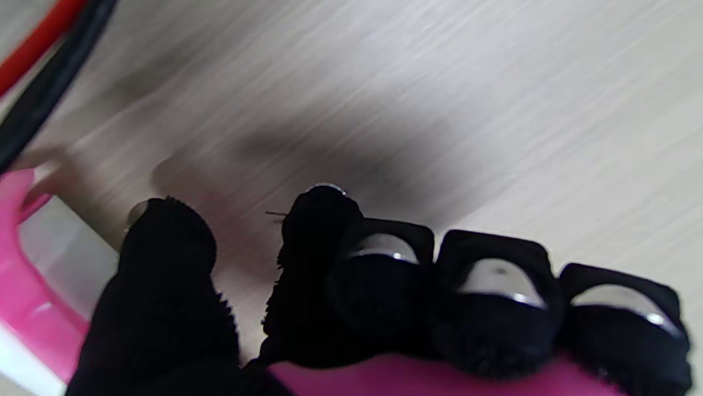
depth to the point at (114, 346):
6.3 cm
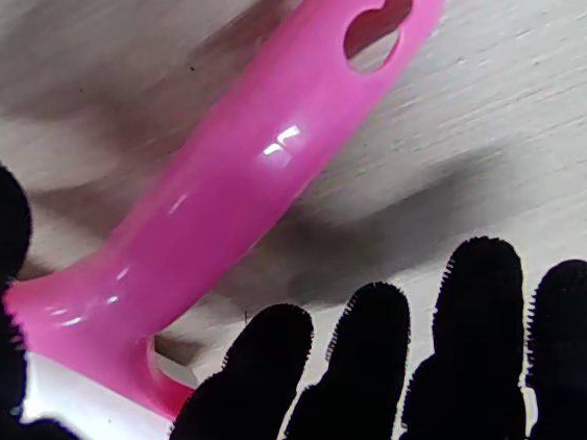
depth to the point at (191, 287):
13.1 cm
